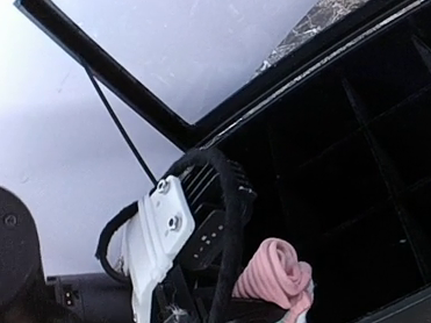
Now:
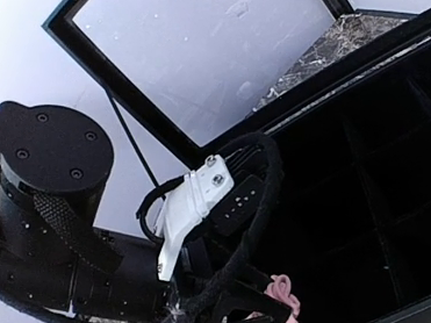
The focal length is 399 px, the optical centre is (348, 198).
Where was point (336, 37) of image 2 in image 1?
[330, 5]
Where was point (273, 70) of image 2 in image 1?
[263, 46]
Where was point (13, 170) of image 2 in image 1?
moved
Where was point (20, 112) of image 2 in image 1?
moved
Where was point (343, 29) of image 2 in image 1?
out of view
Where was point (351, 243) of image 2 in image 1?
[359, 214]
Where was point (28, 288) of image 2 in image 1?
moved
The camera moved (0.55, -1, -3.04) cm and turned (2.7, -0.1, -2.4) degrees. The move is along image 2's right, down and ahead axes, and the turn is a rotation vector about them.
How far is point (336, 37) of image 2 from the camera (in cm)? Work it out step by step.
In image 1: (330, 5)
Lens distortion: too large to triangulate
Estimated depth ≈ 60.3 cm
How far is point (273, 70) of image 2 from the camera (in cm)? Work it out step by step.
In image 1: (263, 46)
Lens distortion: too large to triangulate
Estimated depth ≈ 60.8 cm
